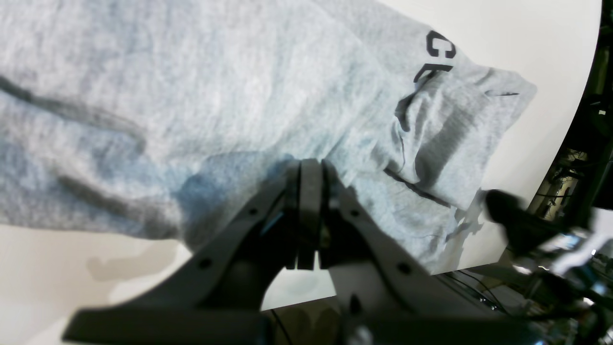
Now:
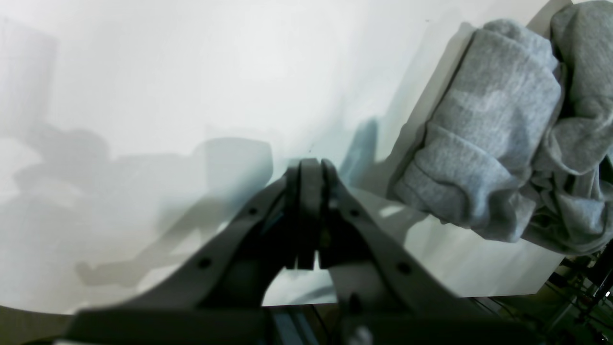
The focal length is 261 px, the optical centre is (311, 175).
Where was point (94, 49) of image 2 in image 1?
out of view
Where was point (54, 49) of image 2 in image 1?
out of view
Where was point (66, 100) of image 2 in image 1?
out of view
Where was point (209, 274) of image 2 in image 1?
on the gripper
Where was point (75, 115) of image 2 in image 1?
out of view
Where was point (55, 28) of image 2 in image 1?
out of view
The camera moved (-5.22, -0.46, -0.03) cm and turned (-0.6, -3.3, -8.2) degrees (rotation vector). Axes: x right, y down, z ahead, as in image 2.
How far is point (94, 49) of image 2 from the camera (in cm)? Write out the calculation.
Match in image 1: out of view, so can't triangulate
Depth by eye: about 10.7 cm
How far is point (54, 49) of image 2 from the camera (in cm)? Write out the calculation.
Match in image 1: out of view, so can't triangulate
Depth by eye: about 10.1 cm
